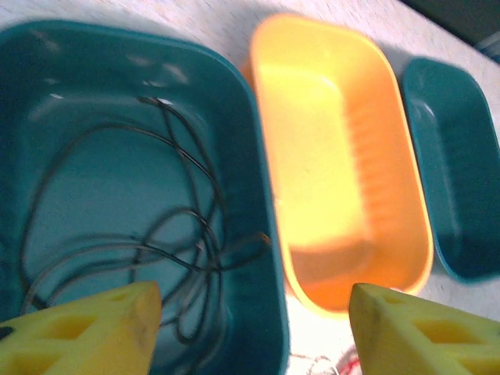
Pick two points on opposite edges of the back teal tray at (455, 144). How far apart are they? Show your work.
Real size ≈ 24.4 cm
Opposite edges: (438, 62), (484, 278)
Apparent size = sqrt((484 - 438)^2 + (278 - 62)^2) = 221 px
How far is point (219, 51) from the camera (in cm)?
29.0
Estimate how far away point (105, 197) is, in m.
0.217
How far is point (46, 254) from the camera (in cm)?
19.5
